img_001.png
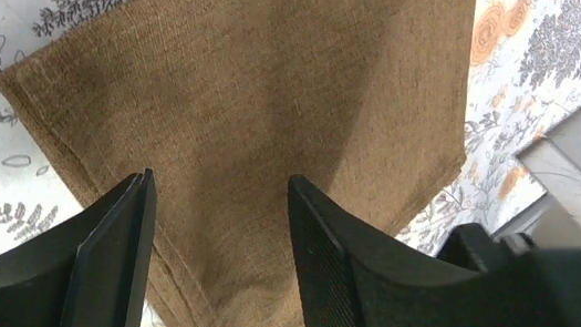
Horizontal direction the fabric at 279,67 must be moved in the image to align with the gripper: left.
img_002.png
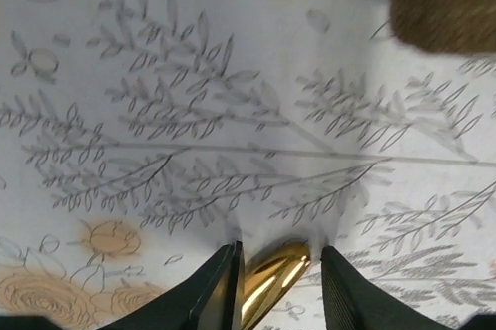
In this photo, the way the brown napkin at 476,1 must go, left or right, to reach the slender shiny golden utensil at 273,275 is left.
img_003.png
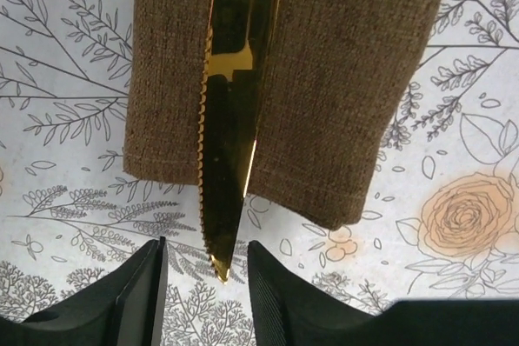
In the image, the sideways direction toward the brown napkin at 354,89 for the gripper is right.
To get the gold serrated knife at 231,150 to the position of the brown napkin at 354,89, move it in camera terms 3.2 cm right, 1.5 cm up and 1.7 cm back.
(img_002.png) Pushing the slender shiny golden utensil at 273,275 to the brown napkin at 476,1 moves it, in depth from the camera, closer
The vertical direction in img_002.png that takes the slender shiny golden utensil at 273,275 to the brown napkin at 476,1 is up.
